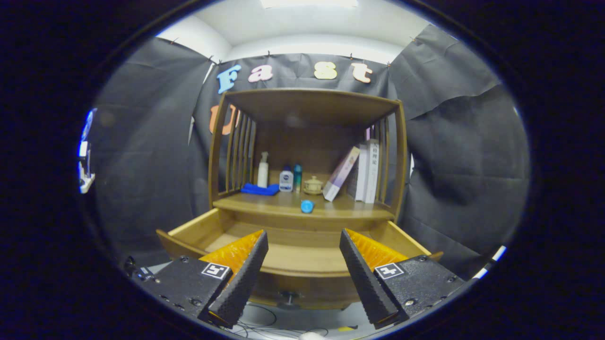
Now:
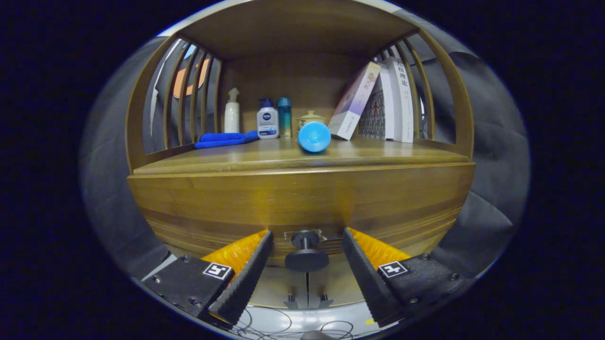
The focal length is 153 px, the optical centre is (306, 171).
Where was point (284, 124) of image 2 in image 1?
[296, 182]
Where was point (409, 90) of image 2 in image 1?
[377, 166]
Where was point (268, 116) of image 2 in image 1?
[287, 177]
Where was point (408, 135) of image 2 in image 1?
[370, 199]
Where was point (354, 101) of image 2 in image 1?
[337, 178]
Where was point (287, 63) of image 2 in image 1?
[303, 135]
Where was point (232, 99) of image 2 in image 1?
[264, 159]
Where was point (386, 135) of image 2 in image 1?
[356, 198]
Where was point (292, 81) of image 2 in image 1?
[305, 151]
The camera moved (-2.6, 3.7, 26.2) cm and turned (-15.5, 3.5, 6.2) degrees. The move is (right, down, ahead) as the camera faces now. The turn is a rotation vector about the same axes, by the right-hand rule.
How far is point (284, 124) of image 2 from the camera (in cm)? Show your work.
In image 1: (296, 182)
Lens distortion: too large to triangulate
Depth by eye ≈ 42.2 cm
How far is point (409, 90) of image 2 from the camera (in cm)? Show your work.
In image 1: (377, 166)
Lens distortion: too large to triangulate
Depth by eye ≈ 24.3 cm
